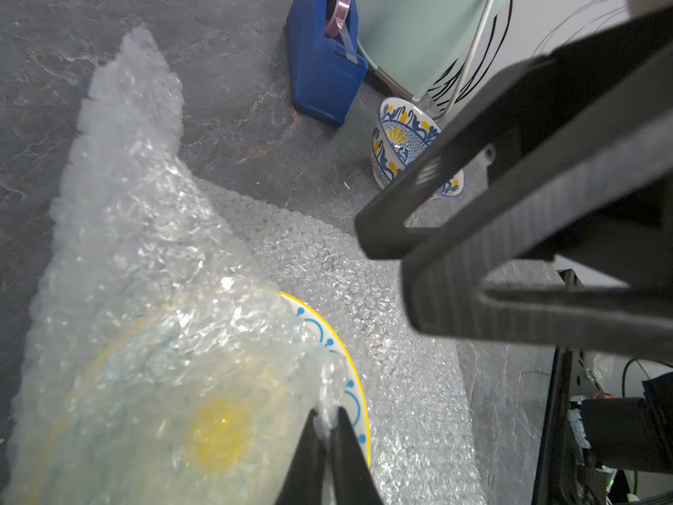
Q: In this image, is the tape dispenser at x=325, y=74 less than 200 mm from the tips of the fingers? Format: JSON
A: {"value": false}
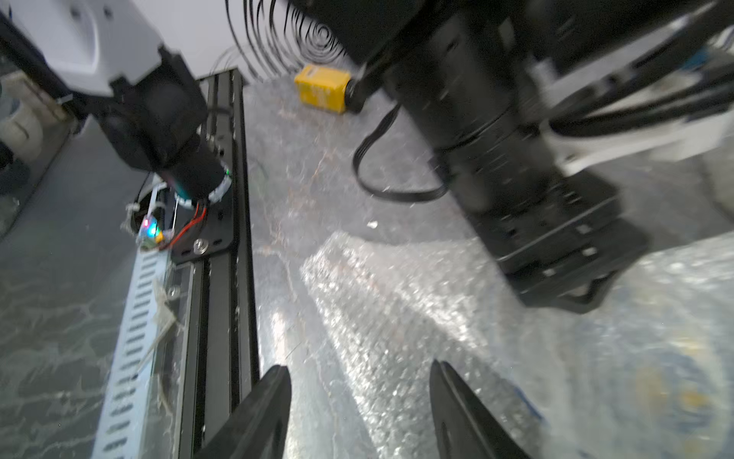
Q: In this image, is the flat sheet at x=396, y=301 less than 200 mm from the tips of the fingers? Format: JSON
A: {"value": true}
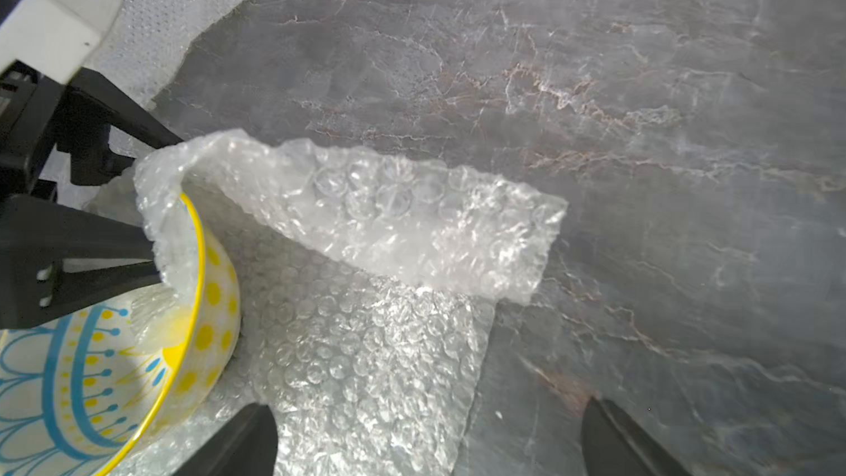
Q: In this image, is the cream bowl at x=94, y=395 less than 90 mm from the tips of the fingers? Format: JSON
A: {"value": false}
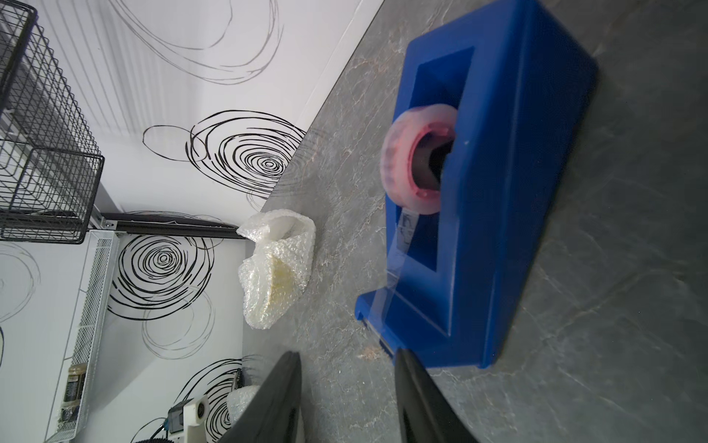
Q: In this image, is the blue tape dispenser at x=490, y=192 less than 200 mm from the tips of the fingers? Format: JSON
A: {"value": true}
